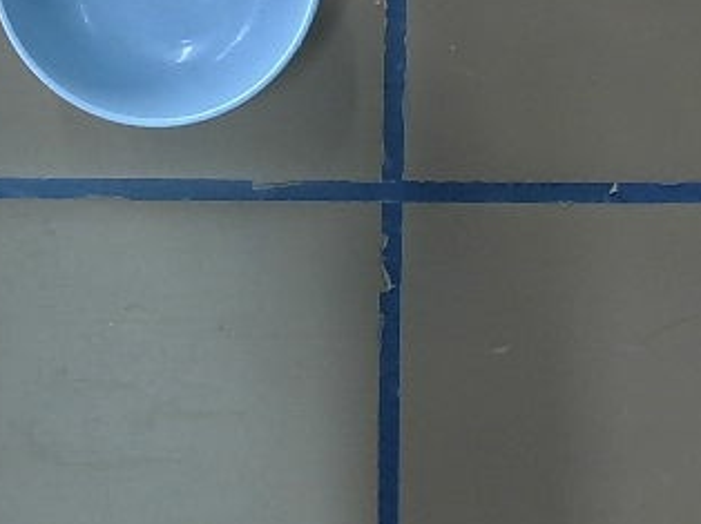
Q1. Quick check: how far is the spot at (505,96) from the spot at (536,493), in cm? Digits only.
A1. 18.7

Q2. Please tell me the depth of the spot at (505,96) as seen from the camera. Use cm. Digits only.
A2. 47.4

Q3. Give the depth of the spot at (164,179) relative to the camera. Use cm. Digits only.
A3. 47.1

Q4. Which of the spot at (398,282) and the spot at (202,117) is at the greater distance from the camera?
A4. spot at (398,282)

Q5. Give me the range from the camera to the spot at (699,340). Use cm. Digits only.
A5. 49.3

